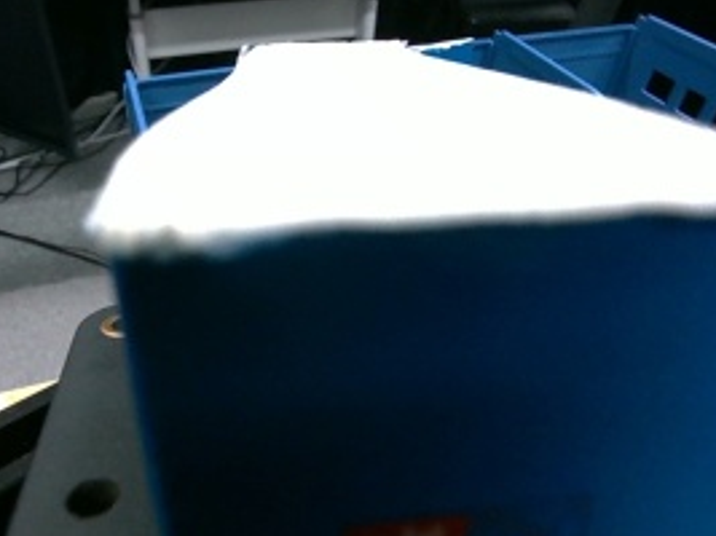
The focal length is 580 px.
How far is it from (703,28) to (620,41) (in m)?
1.182

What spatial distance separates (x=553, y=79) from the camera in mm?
241

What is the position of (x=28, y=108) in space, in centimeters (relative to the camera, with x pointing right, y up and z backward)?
(-89.7, 43.4, -148.3)

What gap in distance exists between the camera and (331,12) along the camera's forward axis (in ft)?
6.246

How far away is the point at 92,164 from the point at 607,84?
5.609 ft

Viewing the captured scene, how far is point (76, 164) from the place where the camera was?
1.708 metres

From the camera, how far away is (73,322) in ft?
4.136

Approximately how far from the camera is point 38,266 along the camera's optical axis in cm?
137.9

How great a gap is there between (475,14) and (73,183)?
4.262 feet

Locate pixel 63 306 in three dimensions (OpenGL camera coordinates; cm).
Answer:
(-68.5, -9.1, -129.2)

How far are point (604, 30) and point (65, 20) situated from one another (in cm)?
169.7

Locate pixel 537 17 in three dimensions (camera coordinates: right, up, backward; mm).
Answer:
(528, 745, -1754)

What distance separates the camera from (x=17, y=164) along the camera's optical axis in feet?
5.483

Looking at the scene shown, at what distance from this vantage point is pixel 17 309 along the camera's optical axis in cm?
127.4

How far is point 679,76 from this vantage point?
0.928 ft

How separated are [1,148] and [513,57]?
6.281 feet

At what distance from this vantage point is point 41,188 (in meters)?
1.605
